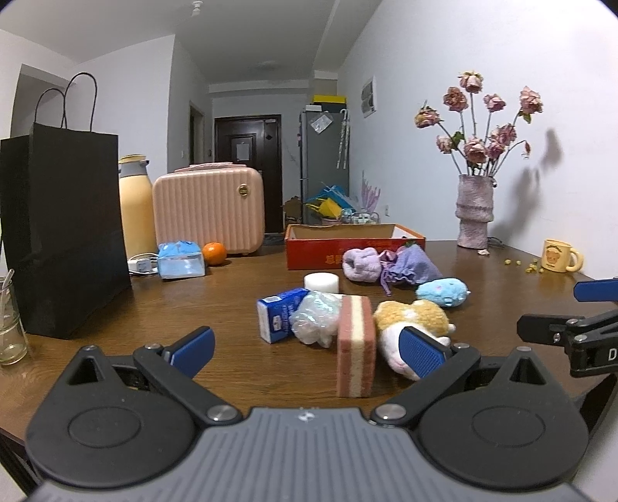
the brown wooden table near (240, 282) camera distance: 0.57 metres
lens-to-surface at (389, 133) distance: 1.99 metres
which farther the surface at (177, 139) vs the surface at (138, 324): The surface at (177, 139)
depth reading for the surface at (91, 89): 2.17 metres
